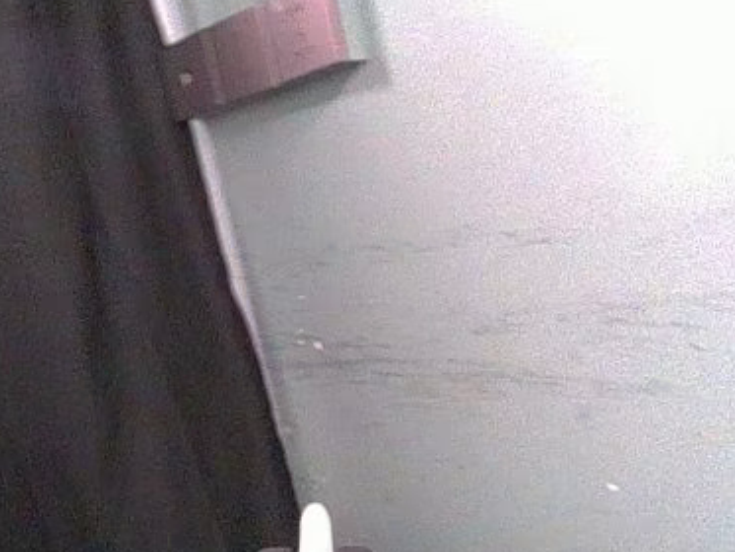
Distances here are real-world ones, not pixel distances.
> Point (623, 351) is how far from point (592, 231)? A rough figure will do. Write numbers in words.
One hundred ten millimetres
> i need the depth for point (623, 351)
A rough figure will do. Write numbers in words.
Seven hundred fourteen millimetres
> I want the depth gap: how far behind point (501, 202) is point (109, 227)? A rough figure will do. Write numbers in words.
One hundred fifty-nine millimetres
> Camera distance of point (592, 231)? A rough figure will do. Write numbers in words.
Seven hundred two millimetres
